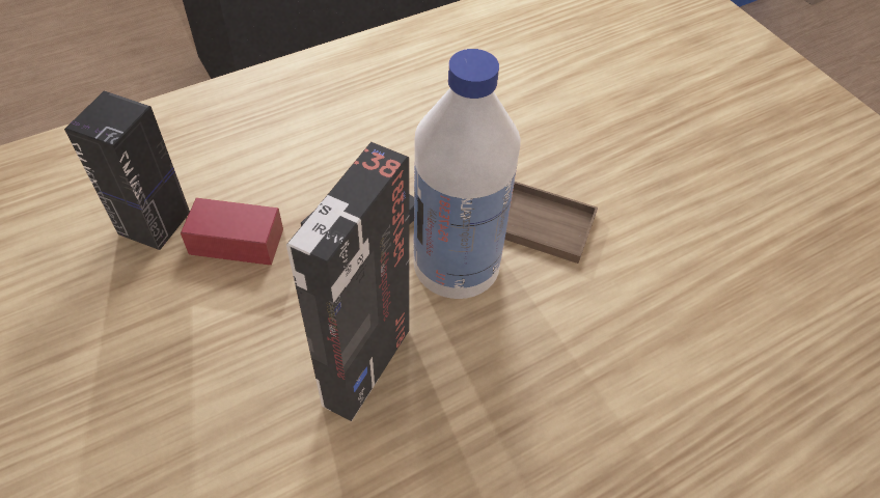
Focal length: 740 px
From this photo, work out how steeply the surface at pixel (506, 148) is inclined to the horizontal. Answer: Roughly 61 degrees.
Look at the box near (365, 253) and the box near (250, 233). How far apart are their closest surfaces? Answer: Roughly 10.1 centimetres.
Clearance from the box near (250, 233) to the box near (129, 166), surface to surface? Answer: Roughly 1.4 centimetres.
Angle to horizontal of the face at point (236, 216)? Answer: Roughly 0 degrees.
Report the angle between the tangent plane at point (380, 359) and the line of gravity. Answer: Roughly 0 degrees.
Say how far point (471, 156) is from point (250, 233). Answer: Roughly 20.5 centimetres.
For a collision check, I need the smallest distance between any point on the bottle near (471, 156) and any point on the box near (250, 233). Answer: Roughly 11.1 centimetres.
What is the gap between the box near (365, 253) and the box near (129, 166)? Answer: Roughly 18.7 centimetres.
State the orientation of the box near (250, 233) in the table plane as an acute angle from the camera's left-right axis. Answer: Roughly 8 degrees.
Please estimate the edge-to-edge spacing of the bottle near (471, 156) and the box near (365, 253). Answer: Roughly 4.0 centimetres.
